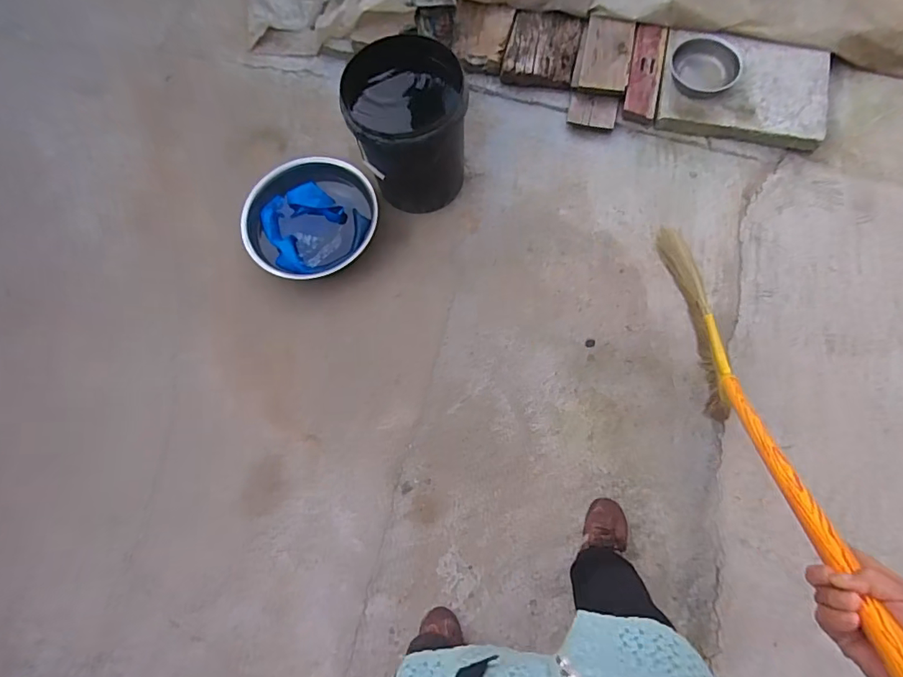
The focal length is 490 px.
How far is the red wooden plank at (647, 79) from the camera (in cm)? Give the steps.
Edge pixels: (653, 25), (637, 121)
True span ≈ 29.7 cm
Span in the image = sqrt((653 - 637)^2 + (121 - 25)^2) = 97 px
Depth = focal length * true span / span in the image = 490 * 29.7 / 97 = 150.0 cm
